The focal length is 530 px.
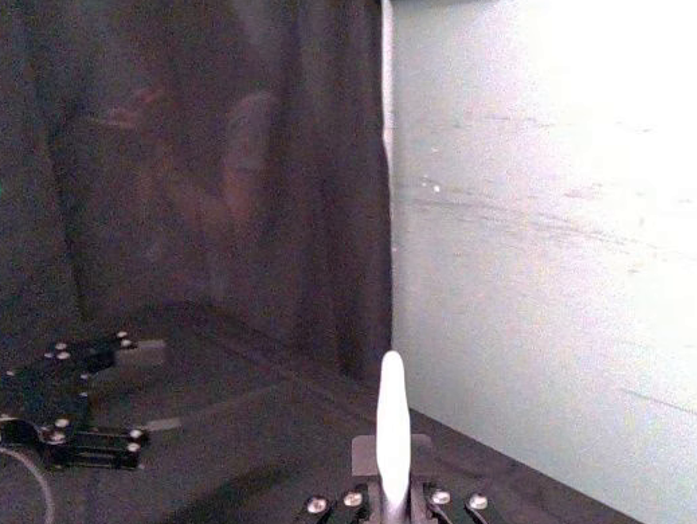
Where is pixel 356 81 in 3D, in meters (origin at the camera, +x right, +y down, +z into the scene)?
(0.013, -0.288, 0.838)

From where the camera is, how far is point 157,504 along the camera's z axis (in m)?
0.413

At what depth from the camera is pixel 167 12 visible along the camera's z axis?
727mm

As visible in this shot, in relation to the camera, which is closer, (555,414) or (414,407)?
(555,414)

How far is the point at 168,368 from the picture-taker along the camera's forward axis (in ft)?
2.080

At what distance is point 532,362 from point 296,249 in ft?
1.368

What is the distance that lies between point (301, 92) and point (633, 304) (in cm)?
56.6

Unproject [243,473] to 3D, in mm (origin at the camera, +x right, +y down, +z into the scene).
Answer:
(-88, 177, 445)

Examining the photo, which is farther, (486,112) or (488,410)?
(488,410)

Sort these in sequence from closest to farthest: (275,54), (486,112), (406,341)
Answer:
(486,112), (275,54), (406,341)

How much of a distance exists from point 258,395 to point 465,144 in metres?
0.473

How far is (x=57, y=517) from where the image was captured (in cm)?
40.1

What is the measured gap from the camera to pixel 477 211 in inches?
31.25

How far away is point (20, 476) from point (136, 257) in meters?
0.413

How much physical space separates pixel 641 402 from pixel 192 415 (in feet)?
1.797

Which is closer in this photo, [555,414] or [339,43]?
[555,414]

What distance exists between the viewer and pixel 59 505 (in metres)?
0.413

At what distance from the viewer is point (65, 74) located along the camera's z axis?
2.254 feet

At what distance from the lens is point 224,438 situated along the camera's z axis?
0.491m

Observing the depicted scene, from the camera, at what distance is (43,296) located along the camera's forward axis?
748 mm

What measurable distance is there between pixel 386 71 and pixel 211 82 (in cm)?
27.9

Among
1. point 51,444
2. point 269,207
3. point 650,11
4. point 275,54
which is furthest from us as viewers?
point 269,207

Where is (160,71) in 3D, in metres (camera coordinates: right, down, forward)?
(-0.267, -0.270, 0.747)
